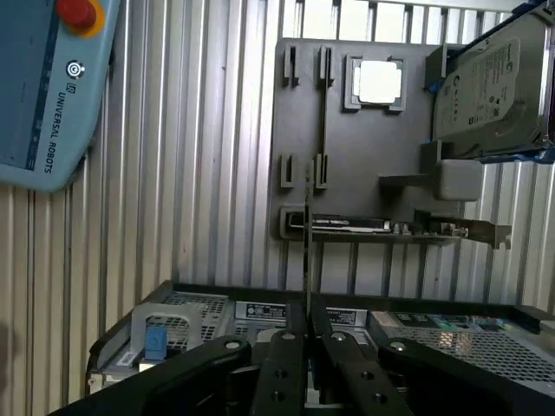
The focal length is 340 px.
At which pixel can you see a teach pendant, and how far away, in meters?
(51, 86), 0.324 meters

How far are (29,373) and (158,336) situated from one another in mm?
281

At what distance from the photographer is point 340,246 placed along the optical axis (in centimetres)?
38.4

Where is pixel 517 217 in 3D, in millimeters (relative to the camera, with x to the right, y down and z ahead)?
(277, 6, 388)

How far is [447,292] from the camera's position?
391 mm

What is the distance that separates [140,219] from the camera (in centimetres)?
37.3

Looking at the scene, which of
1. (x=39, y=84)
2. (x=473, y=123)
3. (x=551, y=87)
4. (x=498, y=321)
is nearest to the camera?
(x=551, y=87)

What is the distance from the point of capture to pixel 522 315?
0.356 metres

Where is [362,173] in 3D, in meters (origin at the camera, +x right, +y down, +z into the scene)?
(0.093, -0.042, 0.370)

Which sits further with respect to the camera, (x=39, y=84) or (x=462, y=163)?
(x=39, y=84)

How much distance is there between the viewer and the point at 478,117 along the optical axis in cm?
29.0

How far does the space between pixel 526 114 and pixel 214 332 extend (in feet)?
0.946

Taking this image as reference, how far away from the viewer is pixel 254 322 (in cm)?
36.3

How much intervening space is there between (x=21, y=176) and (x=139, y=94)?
14.2 centimetres

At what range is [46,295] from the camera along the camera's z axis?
375mm

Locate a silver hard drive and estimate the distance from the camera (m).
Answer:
[486, 86], 0.281 m

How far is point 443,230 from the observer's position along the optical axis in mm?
312

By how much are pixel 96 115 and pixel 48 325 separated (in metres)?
0.239

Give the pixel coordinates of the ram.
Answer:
[309, 243]

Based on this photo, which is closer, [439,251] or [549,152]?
[549,152]
